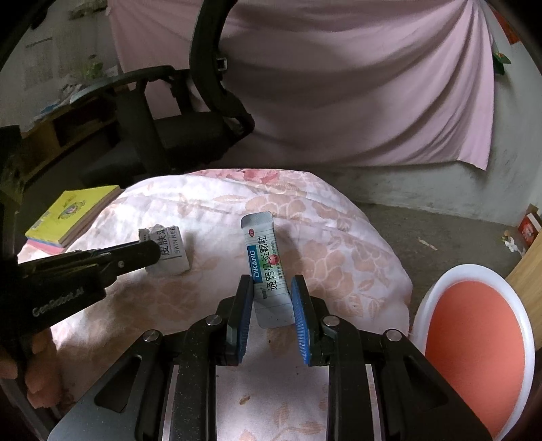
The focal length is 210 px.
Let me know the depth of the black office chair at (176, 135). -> 47.8 centimetres
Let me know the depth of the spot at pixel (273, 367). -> 9.8 centimetres
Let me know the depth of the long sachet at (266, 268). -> 13.2 centimetres
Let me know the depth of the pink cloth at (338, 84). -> 65.3 centimetres
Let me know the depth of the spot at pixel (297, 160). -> 90.2 centimetres
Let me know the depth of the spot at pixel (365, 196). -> 103.4 centimetres
